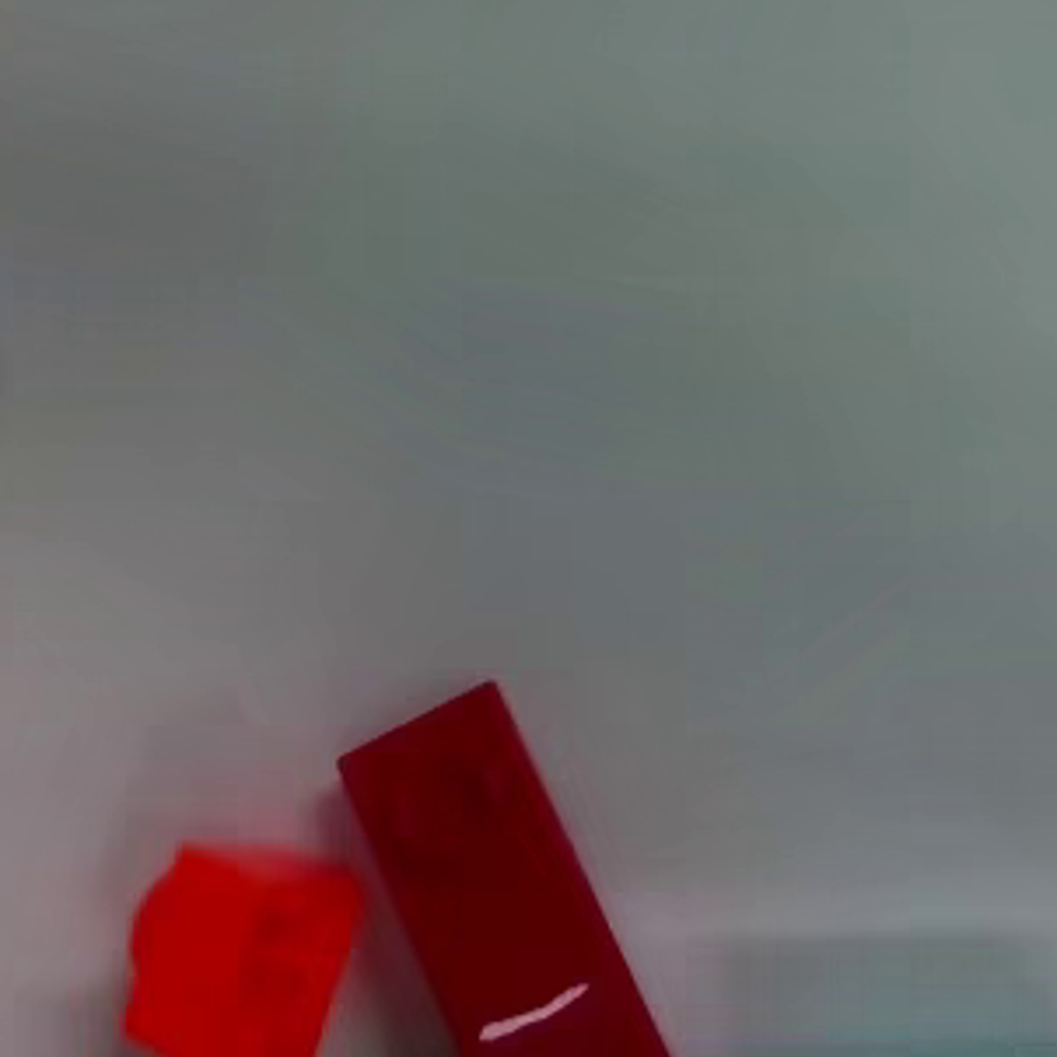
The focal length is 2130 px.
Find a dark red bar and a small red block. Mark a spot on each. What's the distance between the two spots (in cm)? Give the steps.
Dark red bar: pixel (481, 866), depth ~ 18.0 cm
Small red block: pixel (246, 929), depth ~ 17.5 cm
Gap in the image plane ~ 1.9 cm
Depth gap = 18.0 - 17.5 = 0.5 cm
Distance = sqrt(gap in the image plane**2 + depth gap**2) = sqrt(1.9**2 + 0.5**2) = 2.0 cm
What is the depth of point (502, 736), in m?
0.18
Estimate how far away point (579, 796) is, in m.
0.19
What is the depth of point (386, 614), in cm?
19.2
